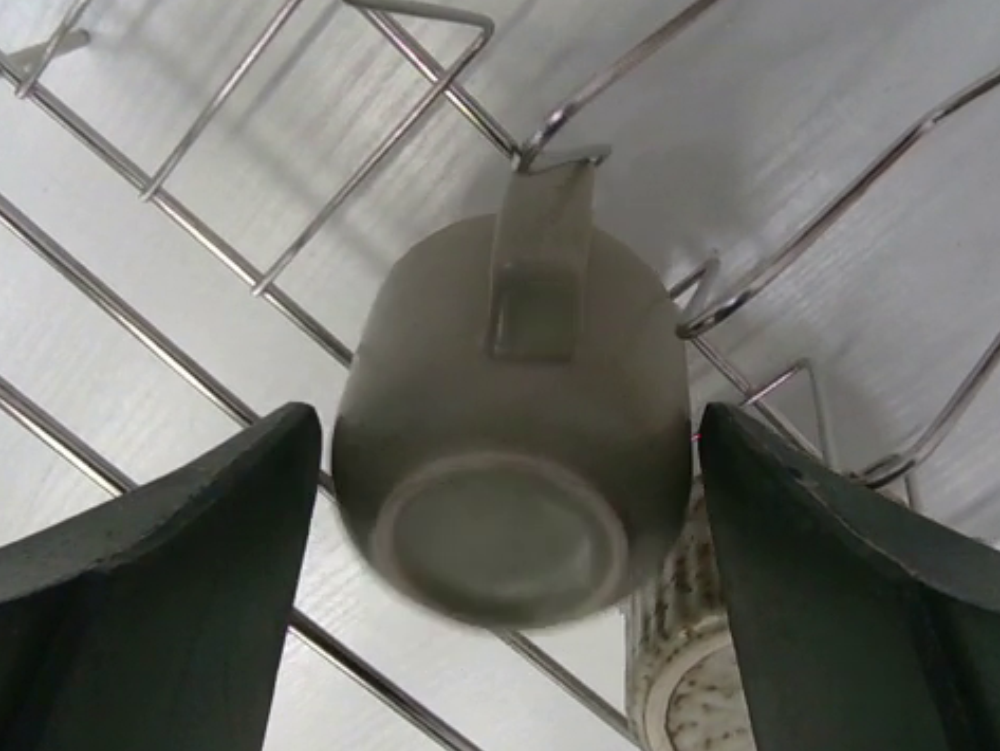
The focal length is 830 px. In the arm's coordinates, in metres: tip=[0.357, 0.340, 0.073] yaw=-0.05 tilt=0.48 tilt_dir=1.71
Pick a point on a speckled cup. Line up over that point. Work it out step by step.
Speckled cup: at (696, 722)
Where the gripper would land: (507, 417)
Error right in the picture: about 0.039 m
Error up in the picture: about -0.063 m
Picture right, in the arm's axes = (cos(yaw), sin(yaw)) = (cos(-0.05), sin(-0.05)) = (0.999, -0.050)
Picture up, in the arm's axes = (-sin(yaw), cos(yaw)) = (0.050, 0.999)
Move = error right * picture right + error up * picture up = 0.039 * (0.999, -0.050) + (-0.063) * (0.050, 0.999) = (0.036, -0.065) m
New position = tip + move = (0.357, 0.340) + (0.036, -0.065) = (0.393, 0.275) m
Distance to move = sqrt(0.036^2 + (-0.065)^2) = 0.074 m
Lined up before the move (within 0.02 m)? 0.074 >= 0.02, so no
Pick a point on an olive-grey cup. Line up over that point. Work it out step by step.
Olive-grey cup: at (510, 447)
Where the gripper would land: (507, 417)
Error right in the picture: about 0.003 m
Error up in the picture: about 0.008 m (measured in the arm's xy plane; from this camera angle, the point appears below the landing spot)
Picture right, in the arm's axes = (cos(yaw), sin(yaw)) = (cos(-0.05), sin(-0.05)) = (0.999, -0.050)
Picture up, in the arm's axes = (-sin(yaw), cos(yaw)) = (0.050, 0.999)
Move = error right * picture right + error up * picture up = 0.003 * (0.999, -0.050) + 0.008 * (0.050, 0.999) = (0.003, 0.008) m
New position = tip + move = (0.357, 0.340) + (0.003, 0.008) = (0.360, 0.348) m
Distance to move = sqrt(0.003^2 + 0.008^2) = 0.009 m
Lined up before the move (within 0.02 m)? 0.009 < 0.02, so yes
